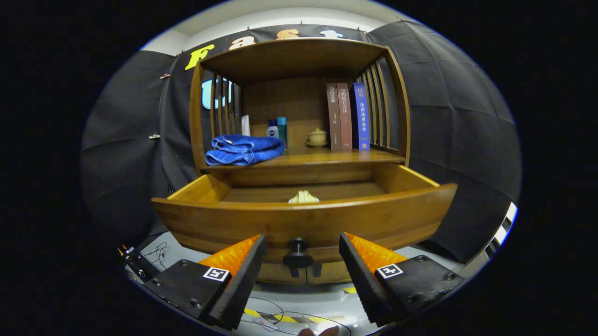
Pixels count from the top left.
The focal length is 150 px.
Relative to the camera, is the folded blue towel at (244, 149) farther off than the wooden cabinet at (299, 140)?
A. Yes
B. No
B.
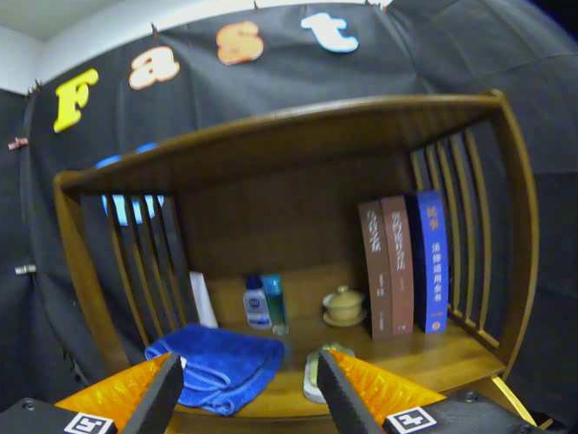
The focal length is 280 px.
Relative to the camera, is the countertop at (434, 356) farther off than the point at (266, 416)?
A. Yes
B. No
A.
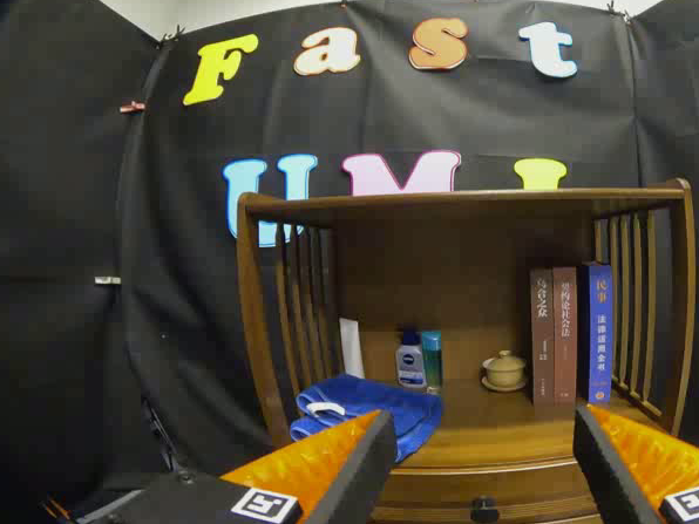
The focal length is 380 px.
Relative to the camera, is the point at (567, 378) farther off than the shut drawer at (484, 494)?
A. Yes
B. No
A.
